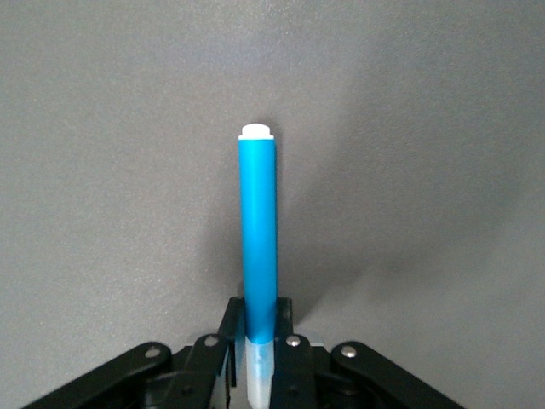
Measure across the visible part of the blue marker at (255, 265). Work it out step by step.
True size: about 1.5 cm
Endpoints: (243, 266), (276, 265)
Size in pixels = sqrt((276 - 243)^2 + (266 - 265)^2) = 33 px
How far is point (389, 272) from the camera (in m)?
0.158
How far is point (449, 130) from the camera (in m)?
0.147
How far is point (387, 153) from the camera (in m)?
0.149
